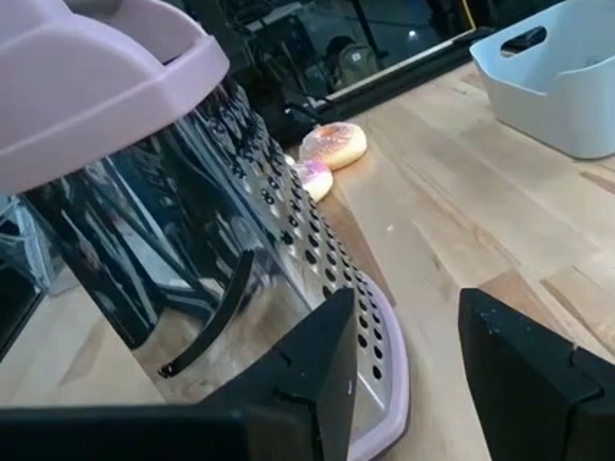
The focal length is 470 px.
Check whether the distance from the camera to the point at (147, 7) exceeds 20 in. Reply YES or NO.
NO
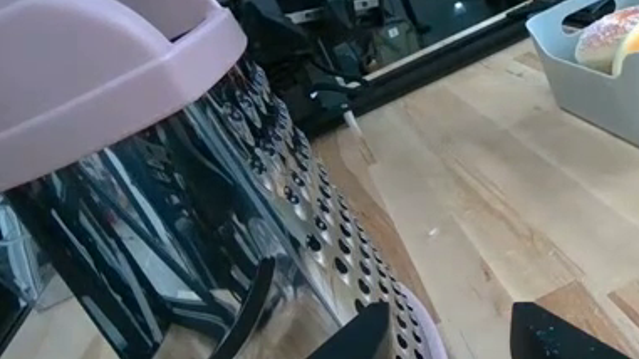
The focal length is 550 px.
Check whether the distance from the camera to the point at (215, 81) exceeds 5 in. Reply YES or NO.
YES
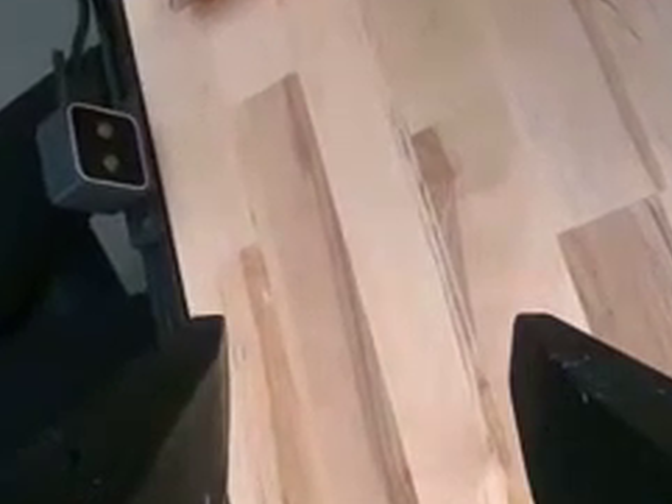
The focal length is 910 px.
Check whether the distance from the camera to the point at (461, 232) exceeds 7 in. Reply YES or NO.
YES
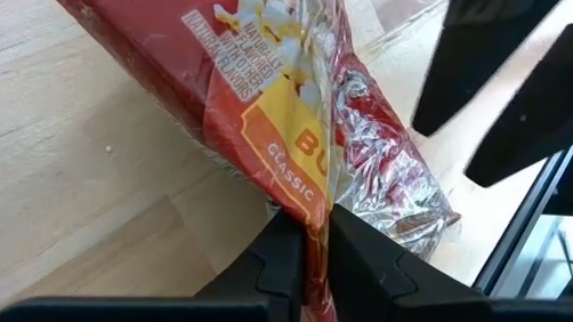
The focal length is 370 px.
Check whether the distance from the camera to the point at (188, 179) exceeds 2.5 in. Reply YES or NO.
YES
